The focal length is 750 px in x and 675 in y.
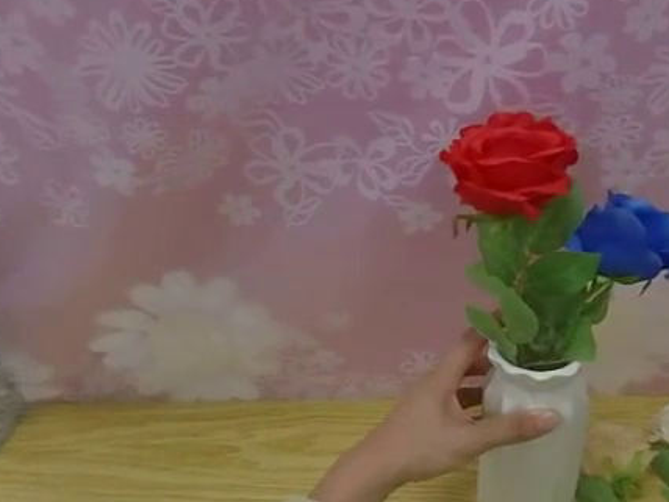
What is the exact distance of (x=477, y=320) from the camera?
499 mm

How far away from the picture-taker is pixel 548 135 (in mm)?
454

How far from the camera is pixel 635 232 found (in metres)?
0.440

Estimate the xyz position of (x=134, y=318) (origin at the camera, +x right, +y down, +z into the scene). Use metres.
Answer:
(-0.186, 0.072, 0.740)

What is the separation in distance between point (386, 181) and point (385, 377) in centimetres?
25.7

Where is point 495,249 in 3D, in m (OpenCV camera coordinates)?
(0.102, -0.001, 0.472)

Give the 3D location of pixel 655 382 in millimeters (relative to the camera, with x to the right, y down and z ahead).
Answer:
(315, 143, 697)

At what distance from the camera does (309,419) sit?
2.491ft

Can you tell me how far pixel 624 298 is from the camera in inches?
28.05

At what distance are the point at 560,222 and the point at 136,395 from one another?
0.519 m

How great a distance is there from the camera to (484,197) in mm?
431

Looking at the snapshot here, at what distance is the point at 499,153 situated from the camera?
0.432m

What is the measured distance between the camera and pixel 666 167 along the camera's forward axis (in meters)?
0.566

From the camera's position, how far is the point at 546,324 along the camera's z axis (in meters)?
0.503

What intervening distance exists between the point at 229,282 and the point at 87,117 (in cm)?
20.1

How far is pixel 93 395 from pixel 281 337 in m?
0.220

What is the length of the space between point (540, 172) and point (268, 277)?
1.078 ft
